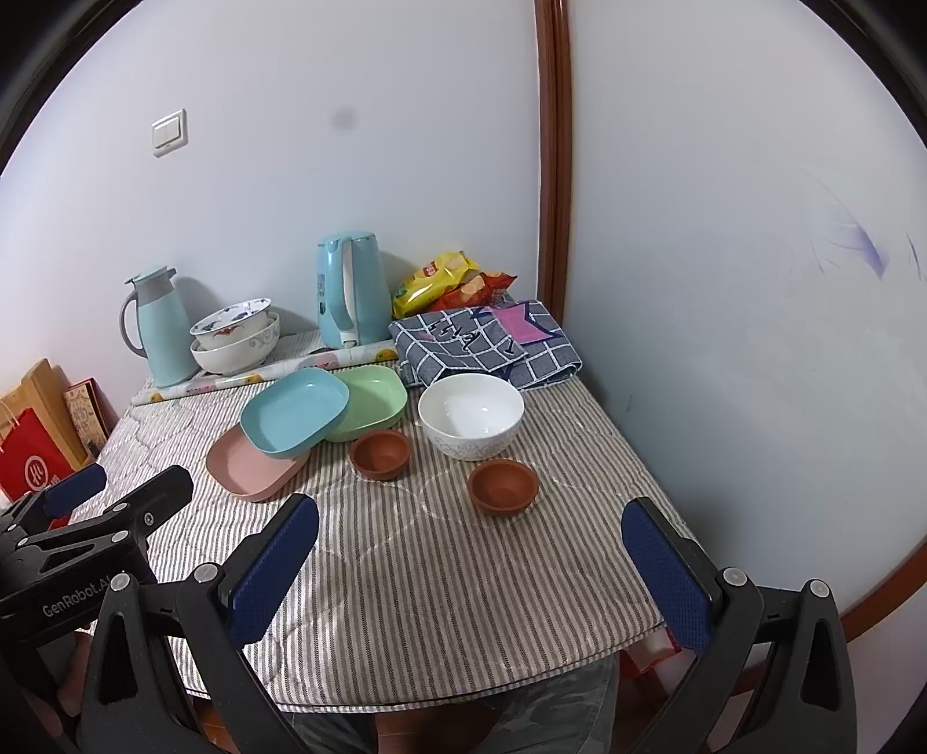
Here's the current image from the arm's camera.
How broad is the white bowl seen at (471, 414)? No need to be exact.
118mm

What's the straight distance from the green plate seen at (378, 399) over to the blue plate seen at (284, 420)? No need to be exact.
144mm

What's the camera's distance to the green plate seen at (378, 399)? No need to be exact.
518mm

In terms of distance to the camera, which is greater: the white bowl seen at (471, 414) or the blue kettle seen at (355, 310)?
the blue kettle

